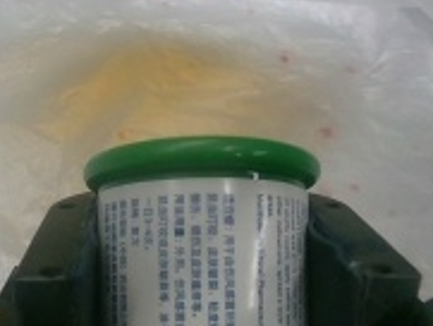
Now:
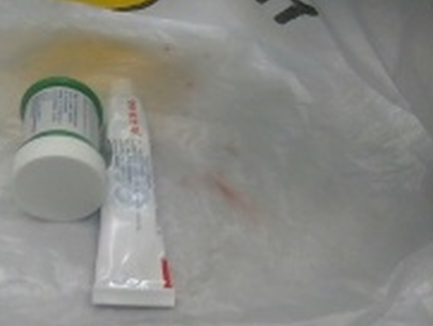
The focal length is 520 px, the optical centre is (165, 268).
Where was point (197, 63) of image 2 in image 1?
[336, 87]
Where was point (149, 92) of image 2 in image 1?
hidden
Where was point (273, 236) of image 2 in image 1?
out of view
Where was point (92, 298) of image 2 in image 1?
out of view
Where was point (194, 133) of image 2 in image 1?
hidden
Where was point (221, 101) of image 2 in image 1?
[381, 165]
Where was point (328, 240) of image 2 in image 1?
out of view
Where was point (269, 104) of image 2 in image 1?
out of view
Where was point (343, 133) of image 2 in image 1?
out of view
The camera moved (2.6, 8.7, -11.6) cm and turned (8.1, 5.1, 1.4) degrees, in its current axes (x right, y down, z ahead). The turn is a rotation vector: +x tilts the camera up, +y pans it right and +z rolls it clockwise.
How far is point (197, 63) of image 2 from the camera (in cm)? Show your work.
In image 1: (336, 87)
Lens distortion: small
With the camera's turn undone = (336, 87) rotated by (-8.1, -5.1, -1.4) degrees = (277, 166)
Disparity in y = 166 - 63 = 103 px
Pixels from centre = 166 - 268 = -102 px
Depth = (focal length × move down - pixels from centre × move ahead) / disparity = (520 × 8.7 - (-102) × (-11.6)) / 103 = (4524 - 1183.2) / 103 = 3340.8 / 103 = 32.4 cm
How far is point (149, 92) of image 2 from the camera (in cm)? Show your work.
In image 1: hidden, so can't triangulate
Estimated depth ≈ 30.2 cm
